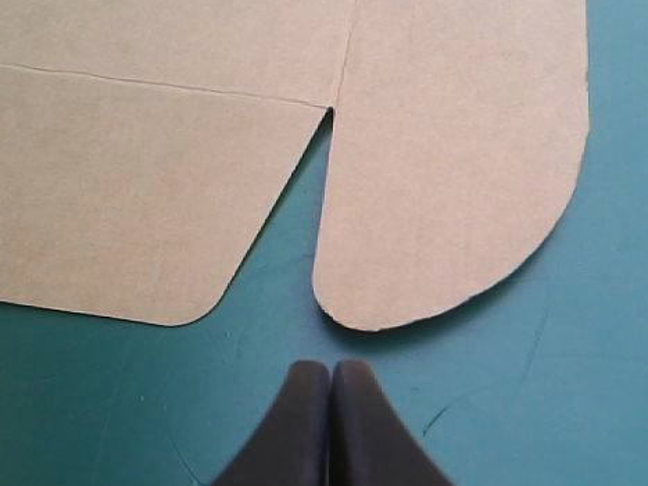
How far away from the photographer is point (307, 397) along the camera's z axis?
102 millimetres

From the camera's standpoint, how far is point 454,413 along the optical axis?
204mm

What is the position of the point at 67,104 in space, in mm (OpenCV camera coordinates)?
(-93, -50, 249)

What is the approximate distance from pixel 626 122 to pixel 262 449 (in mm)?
202

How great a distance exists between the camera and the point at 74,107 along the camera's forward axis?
249 millimetres

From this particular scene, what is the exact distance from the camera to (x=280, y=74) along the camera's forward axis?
0.252 metres

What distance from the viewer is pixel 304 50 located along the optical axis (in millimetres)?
257

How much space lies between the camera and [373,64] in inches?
9.96

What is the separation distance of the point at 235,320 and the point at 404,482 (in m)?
0.141

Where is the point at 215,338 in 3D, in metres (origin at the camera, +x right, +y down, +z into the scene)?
(-0.034, 0.030, 0.215)

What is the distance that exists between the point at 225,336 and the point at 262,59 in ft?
0.349

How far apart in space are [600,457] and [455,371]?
4.5 centimetres

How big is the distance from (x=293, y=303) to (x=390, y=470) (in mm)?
136

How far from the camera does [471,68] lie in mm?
250

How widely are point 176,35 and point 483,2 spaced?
11.8 centimetres

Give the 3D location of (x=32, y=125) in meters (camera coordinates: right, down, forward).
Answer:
(-0.104, -0.042, 0.244)

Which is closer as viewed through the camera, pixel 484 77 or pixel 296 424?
pixel 296 424

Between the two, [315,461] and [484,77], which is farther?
[484,77]

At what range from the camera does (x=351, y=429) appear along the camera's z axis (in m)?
0.094

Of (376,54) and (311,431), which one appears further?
(376,54)

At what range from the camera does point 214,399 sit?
0.207 metres
